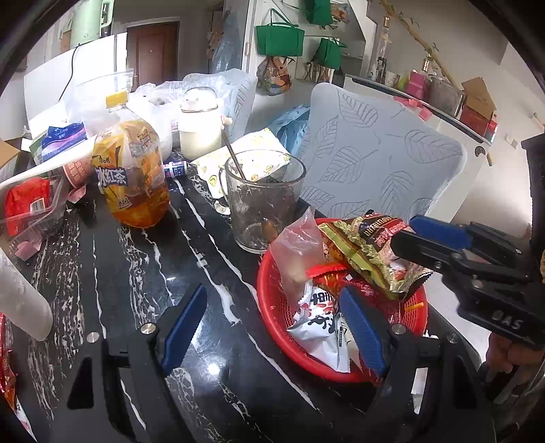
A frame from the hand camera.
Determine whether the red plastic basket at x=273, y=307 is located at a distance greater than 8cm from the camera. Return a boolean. true
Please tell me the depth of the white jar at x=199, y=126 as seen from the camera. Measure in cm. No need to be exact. 37
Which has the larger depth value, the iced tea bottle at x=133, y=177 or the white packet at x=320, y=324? iced tea bottle
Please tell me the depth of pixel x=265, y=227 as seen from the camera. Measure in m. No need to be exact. 0.23
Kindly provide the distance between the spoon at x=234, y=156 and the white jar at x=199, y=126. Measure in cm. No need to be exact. 22
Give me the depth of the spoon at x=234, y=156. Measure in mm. 221
